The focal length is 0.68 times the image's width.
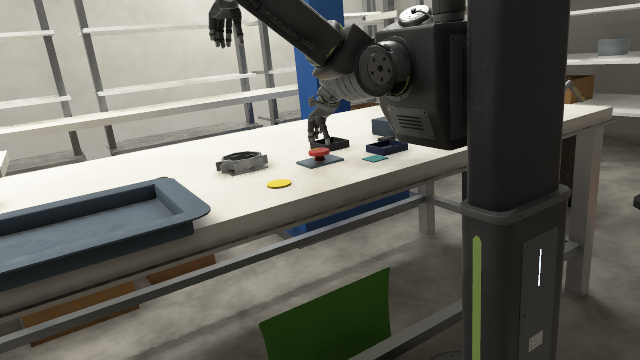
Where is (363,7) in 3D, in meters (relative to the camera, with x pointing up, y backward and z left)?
(1.783, -4.517, -0.450)

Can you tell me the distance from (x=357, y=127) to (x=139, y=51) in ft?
13.247

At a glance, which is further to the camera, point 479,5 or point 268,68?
point 268,68

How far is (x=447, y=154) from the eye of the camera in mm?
1306

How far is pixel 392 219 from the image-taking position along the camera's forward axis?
304.3cm

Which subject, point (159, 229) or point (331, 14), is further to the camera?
point (331, 14)

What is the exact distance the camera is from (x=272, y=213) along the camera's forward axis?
1.016 meters

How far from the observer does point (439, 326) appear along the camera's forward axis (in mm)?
1489

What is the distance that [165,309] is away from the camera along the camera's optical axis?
221.3 cm

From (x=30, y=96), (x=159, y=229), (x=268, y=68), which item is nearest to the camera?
(x=159, y=229)

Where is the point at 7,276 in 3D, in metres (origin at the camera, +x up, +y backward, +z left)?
(-0.162, -0.731, 0.523)

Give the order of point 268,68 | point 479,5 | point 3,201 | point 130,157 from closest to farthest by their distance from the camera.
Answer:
point 479,5 < point 3,201 < point 130,157 < point 268,68

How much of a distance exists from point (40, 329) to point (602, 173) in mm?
3893

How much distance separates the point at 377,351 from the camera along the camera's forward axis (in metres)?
1.379

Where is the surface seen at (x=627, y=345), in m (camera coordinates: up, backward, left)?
(-0.630, -1.662, -1.170)

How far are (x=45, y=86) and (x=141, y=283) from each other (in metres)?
3.204

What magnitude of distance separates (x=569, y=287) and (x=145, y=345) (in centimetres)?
194.1

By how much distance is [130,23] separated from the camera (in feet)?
16.043

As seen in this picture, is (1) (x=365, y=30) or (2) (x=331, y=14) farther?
(1) (x=365, y=30)

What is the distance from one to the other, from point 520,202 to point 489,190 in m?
0.068

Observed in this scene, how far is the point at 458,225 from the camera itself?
9.333 feet

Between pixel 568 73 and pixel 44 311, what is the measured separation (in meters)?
5.252

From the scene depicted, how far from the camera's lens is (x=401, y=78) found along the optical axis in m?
0.819
